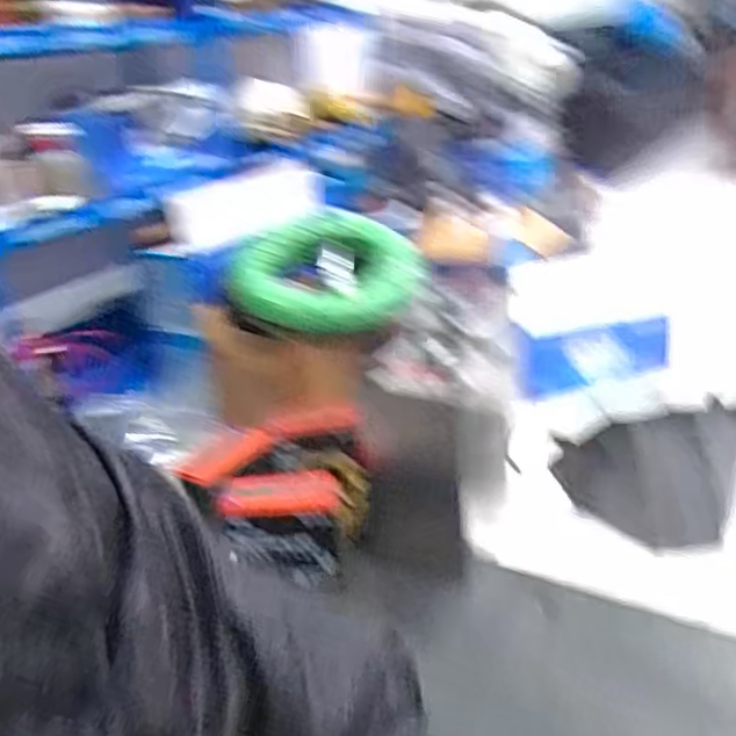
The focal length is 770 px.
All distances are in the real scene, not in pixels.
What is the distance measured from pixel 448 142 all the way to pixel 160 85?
0.96 m

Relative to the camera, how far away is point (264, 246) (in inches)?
61.28

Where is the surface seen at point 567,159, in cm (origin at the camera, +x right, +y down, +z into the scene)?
(70.5, -73.8, 272.2)

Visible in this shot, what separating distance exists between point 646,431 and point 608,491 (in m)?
0.12

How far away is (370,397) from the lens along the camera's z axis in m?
1.39

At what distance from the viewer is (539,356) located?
1.63 meters

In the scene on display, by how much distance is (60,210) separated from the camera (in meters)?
1.58

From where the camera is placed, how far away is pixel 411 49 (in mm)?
2376

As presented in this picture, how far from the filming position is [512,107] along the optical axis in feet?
8.47

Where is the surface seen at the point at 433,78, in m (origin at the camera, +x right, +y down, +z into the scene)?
(0.205, -0.905, 2.402)

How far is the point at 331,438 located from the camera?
4.586 ft

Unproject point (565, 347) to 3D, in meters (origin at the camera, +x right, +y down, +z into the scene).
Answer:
(0.414, -0.043, 1.608)

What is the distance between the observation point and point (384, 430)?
4.486 feet

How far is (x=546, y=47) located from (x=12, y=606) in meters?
2.55

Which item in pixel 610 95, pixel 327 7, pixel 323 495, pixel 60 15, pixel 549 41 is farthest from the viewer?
pixel 610 95

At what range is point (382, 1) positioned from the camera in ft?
7.48

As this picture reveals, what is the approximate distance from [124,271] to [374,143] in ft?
2.77

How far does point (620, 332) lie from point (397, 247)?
0.52 meters

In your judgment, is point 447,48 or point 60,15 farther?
point 447,48

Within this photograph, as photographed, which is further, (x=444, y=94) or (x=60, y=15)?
(x=444, y=94)

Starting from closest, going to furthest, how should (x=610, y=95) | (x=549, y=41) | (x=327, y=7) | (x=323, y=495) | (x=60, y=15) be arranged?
(x=323, y=495) → (x=60, y=15) → (x=327, y=7) → (x=549, y=41) → (x=610, y=95)

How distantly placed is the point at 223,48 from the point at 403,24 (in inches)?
22.93

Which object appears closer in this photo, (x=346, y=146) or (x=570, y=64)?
(x=346, y=146)
